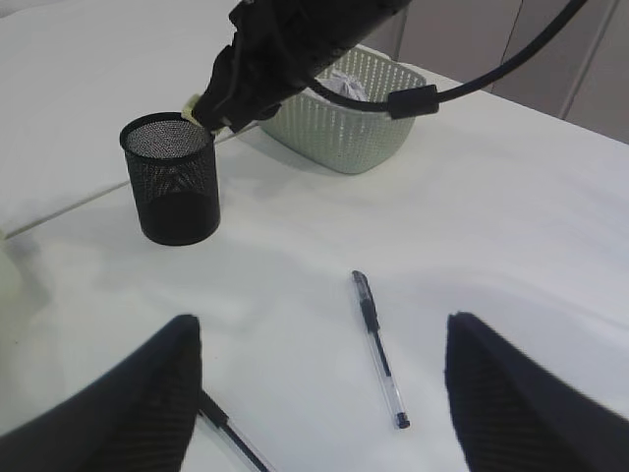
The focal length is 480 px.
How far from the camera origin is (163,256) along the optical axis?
46.7 centimetres

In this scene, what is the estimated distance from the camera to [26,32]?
84.0 cm

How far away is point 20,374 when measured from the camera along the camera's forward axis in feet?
1.197

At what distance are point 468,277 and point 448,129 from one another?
0.299 metres

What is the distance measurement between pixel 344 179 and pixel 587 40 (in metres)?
1.390

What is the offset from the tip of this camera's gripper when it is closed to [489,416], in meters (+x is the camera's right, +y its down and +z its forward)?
(0.031, 0.006, -0.027)

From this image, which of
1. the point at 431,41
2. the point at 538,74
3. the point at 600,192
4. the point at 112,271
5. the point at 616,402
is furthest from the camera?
the point at 431,41

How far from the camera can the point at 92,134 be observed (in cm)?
61.9

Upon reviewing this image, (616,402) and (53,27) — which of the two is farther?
(53,27)

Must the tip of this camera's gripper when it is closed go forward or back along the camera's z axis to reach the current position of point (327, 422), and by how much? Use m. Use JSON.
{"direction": "forward", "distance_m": 0.232}

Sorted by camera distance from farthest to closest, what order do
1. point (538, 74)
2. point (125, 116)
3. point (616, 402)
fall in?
point (538, 74) > point (125, 116) > point (616, 402)

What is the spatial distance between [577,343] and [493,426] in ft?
1.276

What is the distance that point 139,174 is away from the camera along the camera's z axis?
0.430m

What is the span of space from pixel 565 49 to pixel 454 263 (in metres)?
1.460

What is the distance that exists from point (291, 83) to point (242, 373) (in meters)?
0.224

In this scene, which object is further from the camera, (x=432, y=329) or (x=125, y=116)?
(x=125, y=116)

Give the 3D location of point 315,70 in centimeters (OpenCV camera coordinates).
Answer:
(0.0, -10.7, 34.6)

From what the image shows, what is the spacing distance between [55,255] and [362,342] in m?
0.297

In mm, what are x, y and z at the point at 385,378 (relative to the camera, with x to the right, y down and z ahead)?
(55, 125, 383)

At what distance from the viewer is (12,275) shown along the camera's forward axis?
0.370m

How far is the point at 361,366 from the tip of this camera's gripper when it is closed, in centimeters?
28.5

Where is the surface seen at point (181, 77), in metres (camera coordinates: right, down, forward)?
(-0.210, -0.223, 0.760)

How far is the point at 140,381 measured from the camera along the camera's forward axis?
0.284 feet

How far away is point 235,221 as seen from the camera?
0.514m

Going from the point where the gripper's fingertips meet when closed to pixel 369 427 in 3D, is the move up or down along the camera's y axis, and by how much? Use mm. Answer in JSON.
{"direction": "down", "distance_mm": 118}

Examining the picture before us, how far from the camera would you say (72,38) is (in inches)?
32.98

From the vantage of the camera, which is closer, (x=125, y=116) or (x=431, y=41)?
(x=125, y=116)
